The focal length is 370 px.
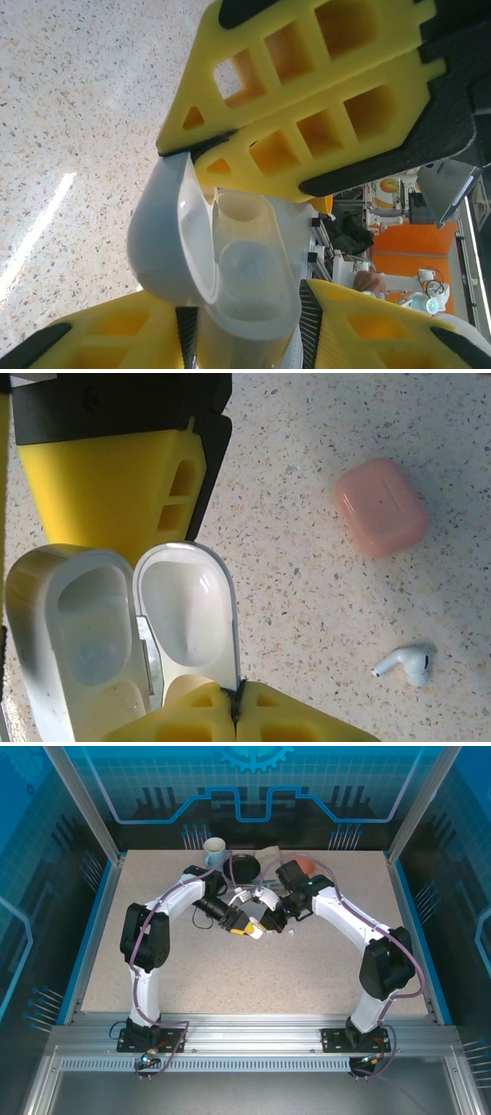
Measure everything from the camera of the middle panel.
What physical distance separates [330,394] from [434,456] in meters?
0.085

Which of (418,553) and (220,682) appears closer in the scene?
(220,682)

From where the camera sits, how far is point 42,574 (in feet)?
0.238

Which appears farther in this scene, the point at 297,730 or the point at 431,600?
the point at 431,600

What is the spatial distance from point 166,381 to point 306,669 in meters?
0.202

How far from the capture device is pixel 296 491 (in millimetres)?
260

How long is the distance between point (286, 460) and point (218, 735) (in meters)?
0.228

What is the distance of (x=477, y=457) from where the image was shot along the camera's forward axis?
0.786 ft

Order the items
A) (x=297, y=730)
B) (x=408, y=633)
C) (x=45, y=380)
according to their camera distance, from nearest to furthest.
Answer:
(x=297, y=730) < (x=45, y=380) < (x=408, y=633)

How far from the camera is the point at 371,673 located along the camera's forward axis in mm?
230

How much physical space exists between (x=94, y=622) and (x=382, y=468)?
204 millimetres

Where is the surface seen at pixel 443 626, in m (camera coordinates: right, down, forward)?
(0.121, 0.042, 0.226)

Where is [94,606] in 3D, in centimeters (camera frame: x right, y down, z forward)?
(-3.3, 1.1, 7.8)

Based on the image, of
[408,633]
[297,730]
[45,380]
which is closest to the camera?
[297,730]

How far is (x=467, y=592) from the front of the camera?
0.227m

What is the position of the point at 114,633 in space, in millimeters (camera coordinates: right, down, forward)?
(-30, 17, 82)

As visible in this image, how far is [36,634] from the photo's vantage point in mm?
71

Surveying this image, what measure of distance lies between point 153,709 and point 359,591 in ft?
0.586

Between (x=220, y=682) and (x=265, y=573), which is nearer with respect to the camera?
(x=220, y=682)

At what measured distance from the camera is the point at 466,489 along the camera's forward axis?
238 millimetres

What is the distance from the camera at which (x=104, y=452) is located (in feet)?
0.292

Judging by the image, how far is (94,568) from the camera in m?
0.077
